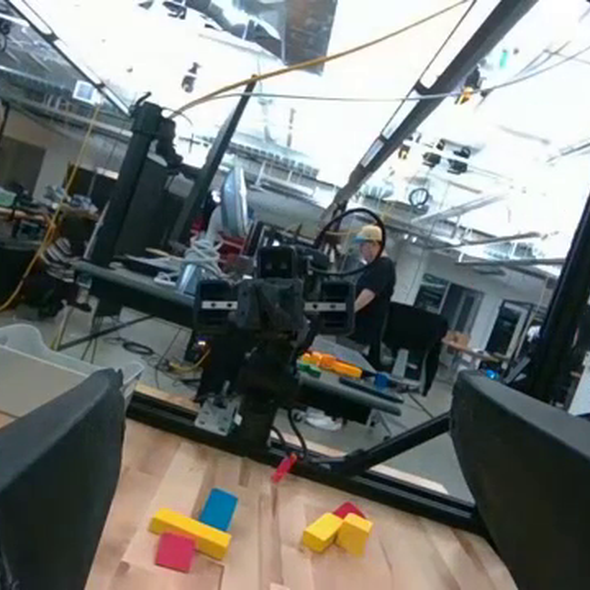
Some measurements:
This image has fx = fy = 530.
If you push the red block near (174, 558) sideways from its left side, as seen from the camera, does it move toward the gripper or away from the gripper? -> toward the gripper
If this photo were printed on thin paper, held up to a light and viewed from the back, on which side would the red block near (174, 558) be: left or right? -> right
